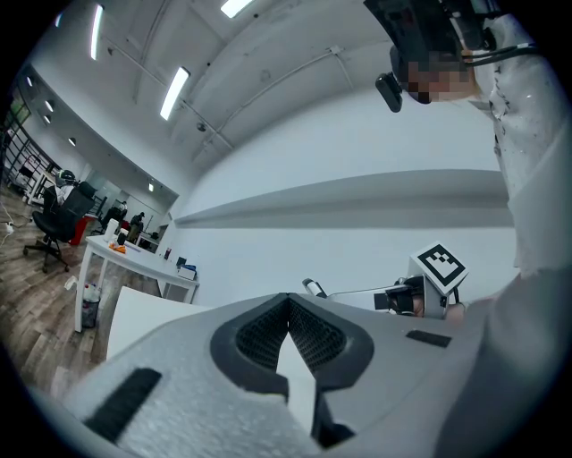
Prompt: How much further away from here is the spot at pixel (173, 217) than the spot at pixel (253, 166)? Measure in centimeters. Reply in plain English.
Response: 173.5cm more distance.

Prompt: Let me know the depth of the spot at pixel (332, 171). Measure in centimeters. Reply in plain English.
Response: Depth: 59.7cm.

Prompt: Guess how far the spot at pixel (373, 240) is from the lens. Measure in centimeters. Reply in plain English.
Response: I'd say 51.6cm.

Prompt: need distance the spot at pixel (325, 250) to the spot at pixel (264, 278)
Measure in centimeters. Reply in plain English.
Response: My estimate is 37.1cm.

